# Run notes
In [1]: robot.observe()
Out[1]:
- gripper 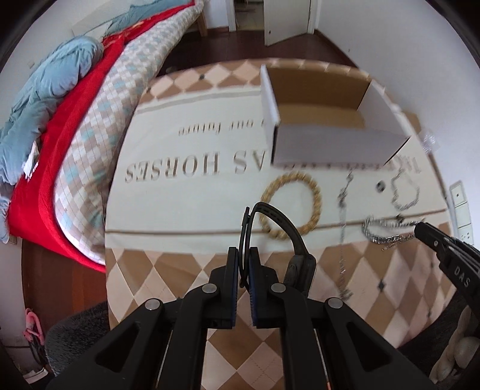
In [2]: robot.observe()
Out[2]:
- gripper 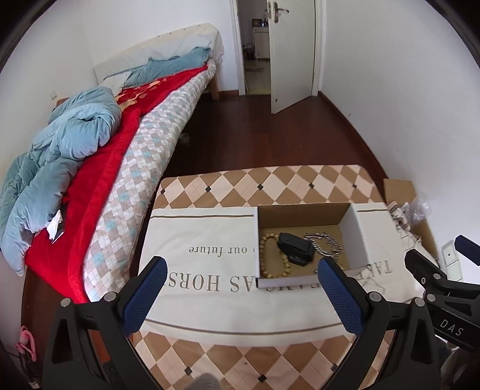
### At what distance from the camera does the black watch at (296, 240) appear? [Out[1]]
12.4cm.

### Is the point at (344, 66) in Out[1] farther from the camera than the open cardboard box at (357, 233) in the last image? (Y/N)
Y.

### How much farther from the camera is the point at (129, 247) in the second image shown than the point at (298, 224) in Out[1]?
19.3cm.

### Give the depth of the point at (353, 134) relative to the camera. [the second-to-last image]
15.8cm.

